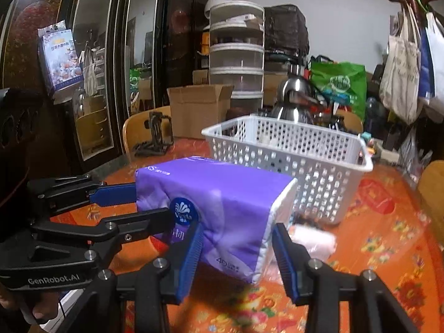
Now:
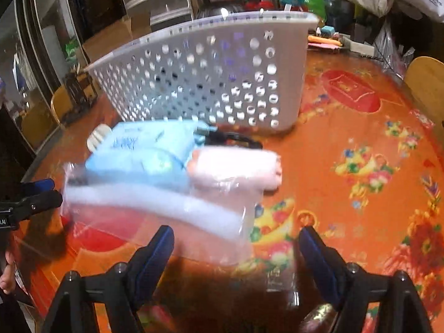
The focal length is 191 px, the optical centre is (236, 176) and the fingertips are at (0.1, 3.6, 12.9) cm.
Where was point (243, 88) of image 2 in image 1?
[323, 195]
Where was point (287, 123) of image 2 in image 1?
[338, 219]
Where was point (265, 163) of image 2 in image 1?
[329, 240]
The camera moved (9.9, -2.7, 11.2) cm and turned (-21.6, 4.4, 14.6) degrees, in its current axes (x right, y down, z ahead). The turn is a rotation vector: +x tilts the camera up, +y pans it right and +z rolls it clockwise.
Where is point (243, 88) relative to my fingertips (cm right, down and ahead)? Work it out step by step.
Same point in image 1: (323, 195)
Lens distortion: too large to triangulate
Depth by eye ≈ 15.8 cm
Right of the camera ≈ 0.7 cm
Down from the camera ≈ -7.9 cm
From the fingertips = (right, down, depth) − fingertips = (0.7, -7.9, 15.8) − (0.1, 3.6, 12.9) = (0.6, -11.5, 2.9) cm
If I closed now, would that point be between the fingertips? no
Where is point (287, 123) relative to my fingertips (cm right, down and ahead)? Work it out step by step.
Same point in image 1: (338, 219)
Lens distortion: too large to triangulate
Depth by eye ≈ 18.6 cm
Right of the camera ≈ 5.3 cm
Down from the camera ≈ -5.4 cm
From the fingertips = (right, down, depth) − fingertips = (5.3, -5.4, 18.6) − (0.1, 3.6, 12.9) = (5.2, -9.0, 5.7) cm
If I closed now, would that point be between the fingertips? no
